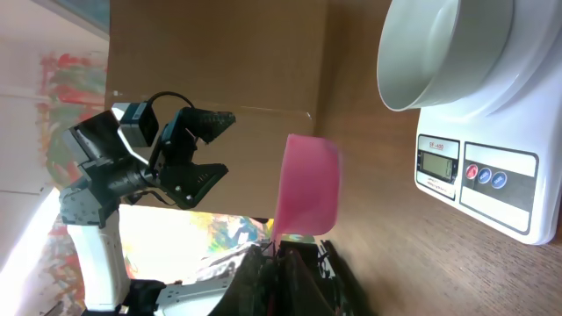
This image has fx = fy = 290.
- Which of these two is further from the camera: the spot at pixel column 534, row 13, the spot at pixel column 18, row 219?
- The spot at pixel column 18, row 219.
- distance camera the spot at pixel column 198, row 206
A rough figure will do.
- 104 cm.
- How far into the scene is the spot at pixel column 65, row 292, counting from the camera? A rough figure will do.
- 248 cm.
- which is nearer, the spot at pixel column 250, row 190 or the spot at pixel column 349, row 66
- The spot at pixel column 349, row 66.
- Tell me how far into the scene the spot at pixel column 245, row 135 sits, measured from the camera. A rough figure will do.
- 102 cm.
